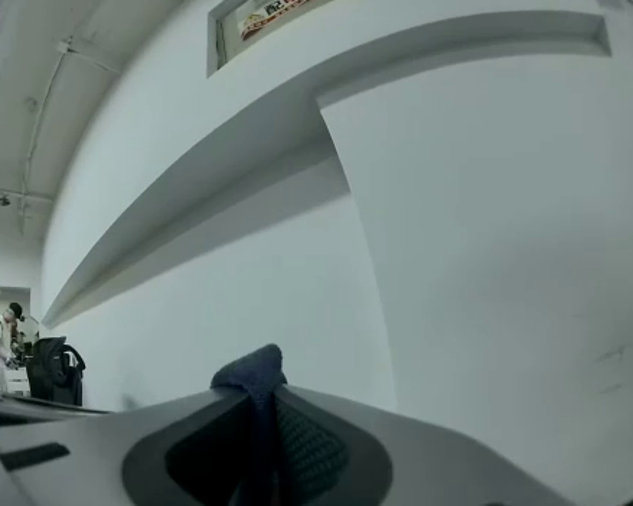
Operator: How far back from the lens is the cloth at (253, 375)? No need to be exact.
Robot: about 0.09 metres
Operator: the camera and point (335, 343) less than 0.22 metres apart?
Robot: no
